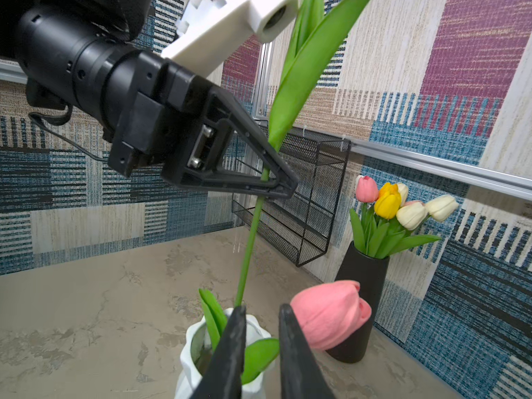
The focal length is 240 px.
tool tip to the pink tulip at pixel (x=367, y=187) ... 0.367 meters
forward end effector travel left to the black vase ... 0.249 meters
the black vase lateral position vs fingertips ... right 0.181 meters
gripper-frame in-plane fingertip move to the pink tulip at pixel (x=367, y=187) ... right 0.186 meters / down 0.097 meters
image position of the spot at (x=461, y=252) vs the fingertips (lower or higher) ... higher
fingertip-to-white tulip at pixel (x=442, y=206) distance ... 0.383 meters
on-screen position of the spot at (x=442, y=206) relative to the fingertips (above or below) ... above
